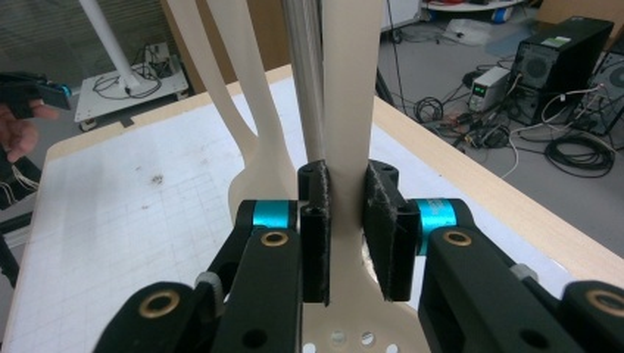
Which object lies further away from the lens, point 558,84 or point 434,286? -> point 558,84
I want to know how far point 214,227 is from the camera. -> 393 mm
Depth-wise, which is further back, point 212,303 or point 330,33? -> point 330,33
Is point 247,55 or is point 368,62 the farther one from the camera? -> point 247,55
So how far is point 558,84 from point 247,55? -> 1630 mm
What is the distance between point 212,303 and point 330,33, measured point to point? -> 70 mm
